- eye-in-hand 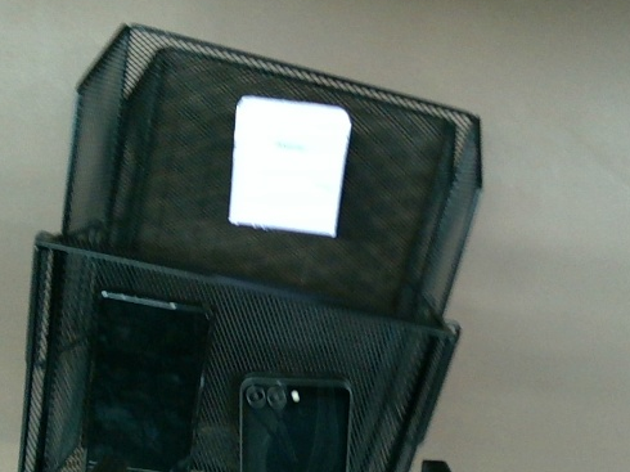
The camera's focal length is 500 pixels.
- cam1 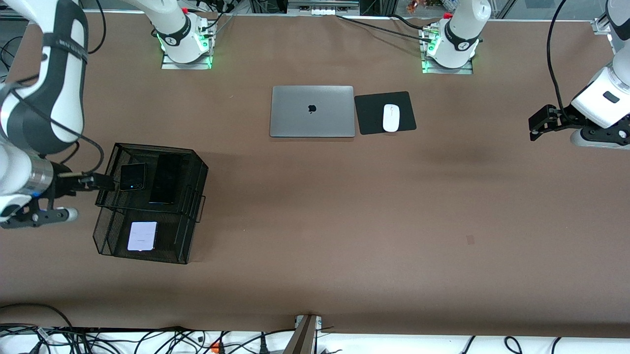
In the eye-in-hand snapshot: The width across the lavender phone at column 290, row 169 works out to 7.4 cm.
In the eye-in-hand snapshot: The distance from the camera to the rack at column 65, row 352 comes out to 34.4 cm.
